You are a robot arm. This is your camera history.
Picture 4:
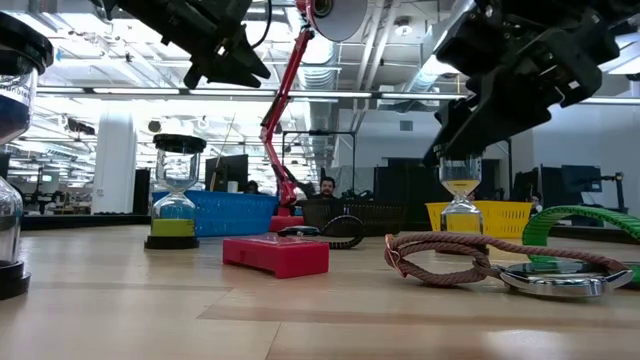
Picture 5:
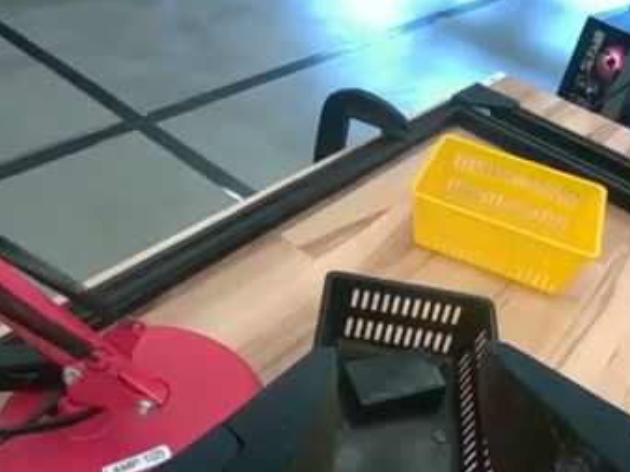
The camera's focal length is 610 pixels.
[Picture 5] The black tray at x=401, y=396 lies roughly 27.7 centimetres from the fingertips.
